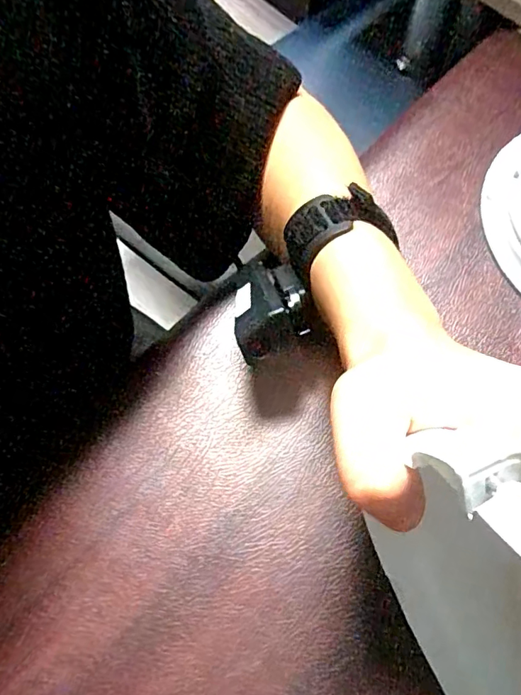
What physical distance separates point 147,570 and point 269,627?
7.0cm

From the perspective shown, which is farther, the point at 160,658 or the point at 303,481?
the point at 303,481

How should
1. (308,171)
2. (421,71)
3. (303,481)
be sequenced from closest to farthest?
(303,481) < (308,171) < (421,71)

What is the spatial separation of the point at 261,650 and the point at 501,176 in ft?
1.133

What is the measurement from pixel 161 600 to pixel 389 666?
4.82 inches

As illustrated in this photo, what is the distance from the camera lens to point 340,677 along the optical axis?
0.789 ft

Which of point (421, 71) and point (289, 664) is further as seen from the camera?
point (421, 71)

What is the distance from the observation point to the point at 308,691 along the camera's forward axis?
0.239 meters

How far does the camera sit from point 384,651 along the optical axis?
0.243 metres

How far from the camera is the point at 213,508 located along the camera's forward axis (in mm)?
281

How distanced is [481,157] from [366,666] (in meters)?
0.364

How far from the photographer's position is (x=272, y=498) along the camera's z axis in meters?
0.282

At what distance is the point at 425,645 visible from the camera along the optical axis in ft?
0.787

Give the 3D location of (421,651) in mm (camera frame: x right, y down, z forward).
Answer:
(84, 160, 240)

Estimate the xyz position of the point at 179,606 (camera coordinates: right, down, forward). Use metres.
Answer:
(-0.040, 0.136, 0.258)

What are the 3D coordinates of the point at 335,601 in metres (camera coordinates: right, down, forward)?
(0.041, 0.137, 0.255)

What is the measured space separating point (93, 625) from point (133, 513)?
0.056 m

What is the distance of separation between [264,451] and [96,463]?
93 mm

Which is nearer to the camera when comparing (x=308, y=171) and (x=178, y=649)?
(x=178, y=649)

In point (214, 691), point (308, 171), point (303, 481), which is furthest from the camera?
point (308, 171)

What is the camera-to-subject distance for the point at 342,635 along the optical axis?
24.8cm

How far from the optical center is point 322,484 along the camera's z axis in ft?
0.932

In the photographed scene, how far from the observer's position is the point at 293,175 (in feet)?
1.076
